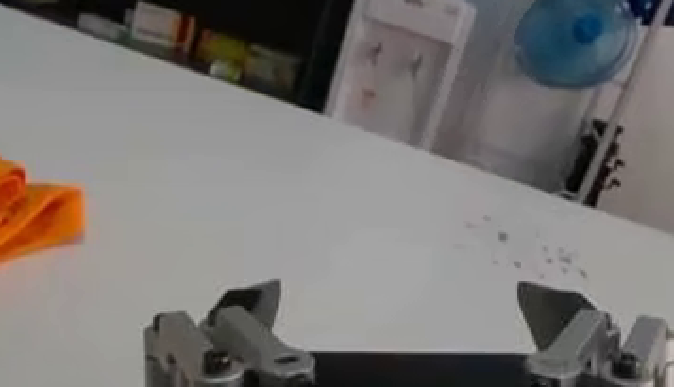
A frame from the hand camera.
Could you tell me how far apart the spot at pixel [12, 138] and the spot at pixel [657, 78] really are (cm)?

About 185.0 cm

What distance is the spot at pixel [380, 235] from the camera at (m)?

About 0.462 m

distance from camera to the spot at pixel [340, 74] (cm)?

About 158.7 cm

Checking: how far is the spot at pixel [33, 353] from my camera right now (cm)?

About 27.8 cm

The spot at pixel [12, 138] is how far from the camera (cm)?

About 44.1 cm

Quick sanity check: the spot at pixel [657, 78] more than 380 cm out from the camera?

No

